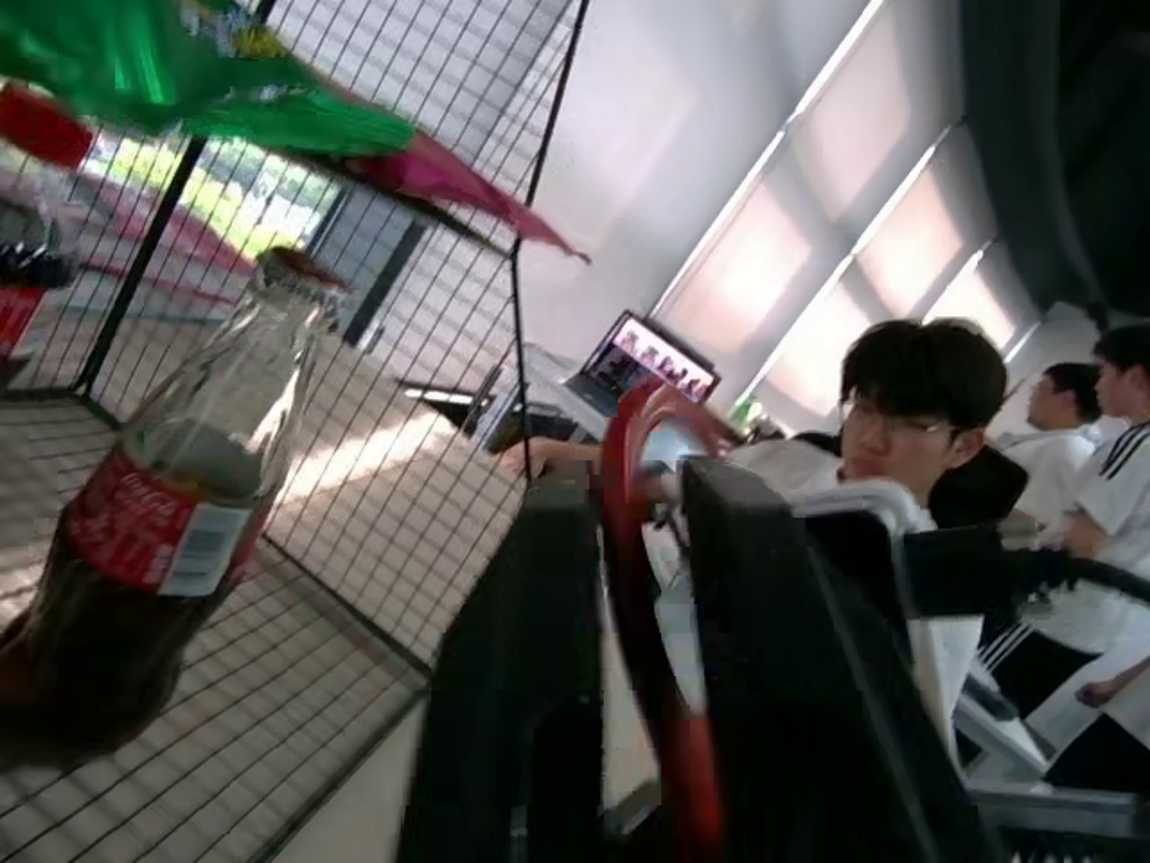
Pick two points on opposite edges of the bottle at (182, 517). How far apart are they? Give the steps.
Real span ≈ 4.9 cm
Edges: (100, 467), (247, 557)
Apparent span = √((247 − 100)² + (557 − 467)²) = 172 px
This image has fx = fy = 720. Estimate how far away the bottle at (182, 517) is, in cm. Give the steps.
Distance from the camera = focal length × real span ÷ apparent span = 720 × 4.9 ÷ 172 = 20.5 cm
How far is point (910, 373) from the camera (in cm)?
86.3
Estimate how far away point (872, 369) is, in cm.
89.0
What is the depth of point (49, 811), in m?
0.206
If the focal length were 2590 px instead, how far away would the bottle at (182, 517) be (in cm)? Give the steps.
Distance from the camera = focal length × real span ÷ apparent span = 2590 × 4.9 ÷ 172 = 73.8 cm
